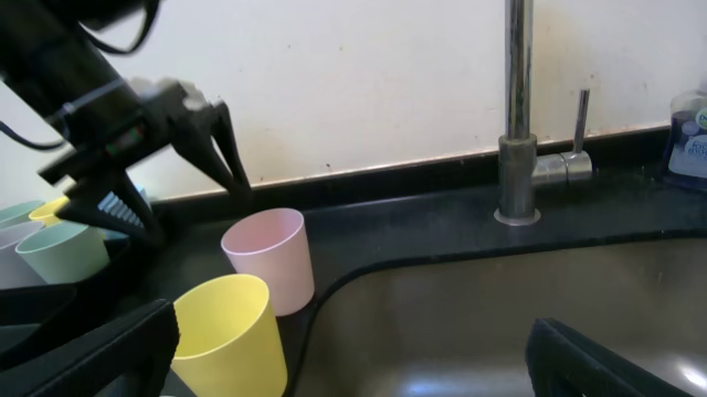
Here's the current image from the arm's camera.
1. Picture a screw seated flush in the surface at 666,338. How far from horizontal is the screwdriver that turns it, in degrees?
10 degrees.
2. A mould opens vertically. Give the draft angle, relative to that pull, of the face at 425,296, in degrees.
6 degrees.
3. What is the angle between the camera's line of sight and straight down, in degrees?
63 degrees.
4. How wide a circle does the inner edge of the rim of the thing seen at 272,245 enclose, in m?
0.067 meters.
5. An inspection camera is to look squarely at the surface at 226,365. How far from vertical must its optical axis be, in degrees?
86 degrees.
